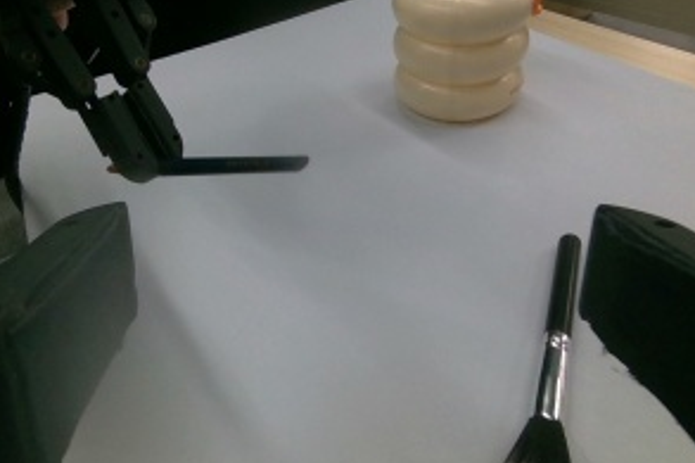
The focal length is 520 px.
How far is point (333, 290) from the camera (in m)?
0.290
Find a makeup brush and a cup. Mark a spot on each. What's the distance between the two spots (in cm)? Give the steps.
Makeup brush: pixel (532, 449), depth: about 19.7 cm
Cup: pixel (466, 3), depth: about 34.7 cm
Difference in the image plane: about 22.7 cm
Depth difference = 34.7 - 19.7 = 15.0 cm
Total distance = sqrt(difference in the image plane^2 + depth difference^2) = sqrt(22.7^2 + 15.0^2) = 27.2 cm
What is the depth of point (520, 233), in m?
0.306
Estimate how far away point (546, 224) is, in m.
0.310
